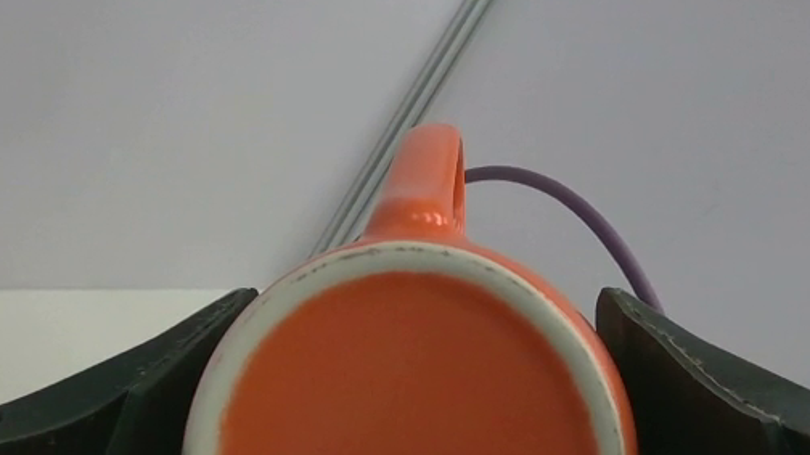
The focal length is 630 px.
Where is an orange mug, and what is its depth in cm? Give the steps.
Pixel: (412, 436)
Edges: (208, 366), (613, 366)
Span in the image = 613 - 208 = 405 px
Physical span: about 5.3 cm
Distance = focal length * physical span / span in the image = 630 * 5.3 / 405 = 8.2 cm
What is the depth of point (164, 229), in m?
0.738
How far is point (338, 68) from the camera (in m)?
0.814
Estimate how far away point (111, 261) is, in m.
0.705
